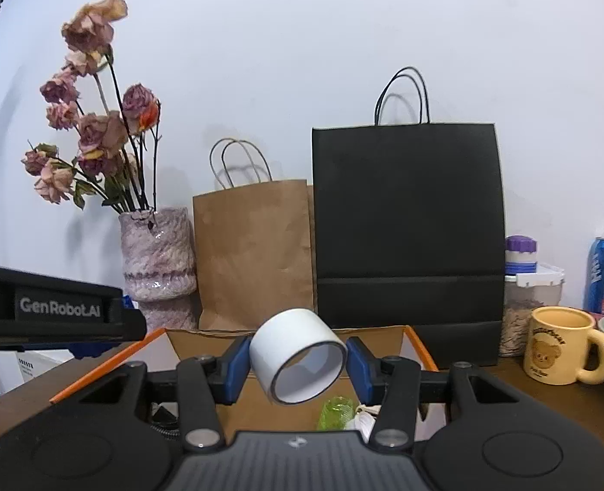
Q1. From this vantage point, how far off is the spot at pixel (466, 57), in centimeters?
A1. Maybe 43.3 centimeters.

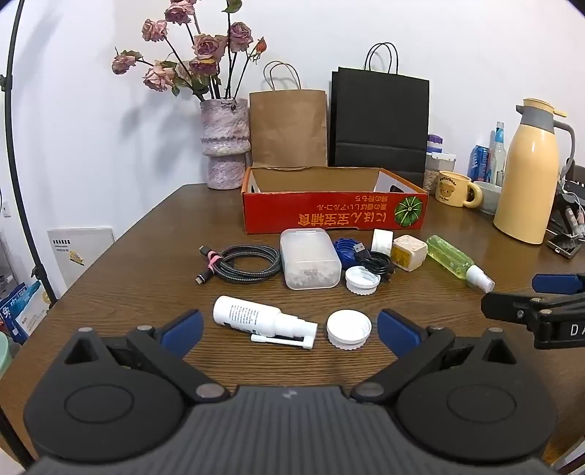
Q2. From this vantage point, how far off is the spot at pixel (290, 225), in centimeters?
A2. Maybe 43.9 centimeters.

